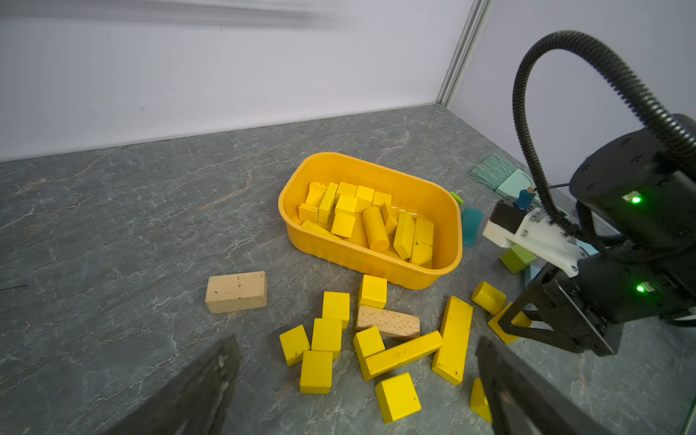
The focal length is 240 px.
Spin the picture half a turn in its own plane. Which side of the yellow block at x=450, y=357 is the plain tan wooden block at x=235, y=292 on then, left or right?
right
Seen from in front of a backlit sign showing this photo, does the yellow block at x=450, y=357 appear to the right or left of the plain tan wooden block at x=235, y=292?
right
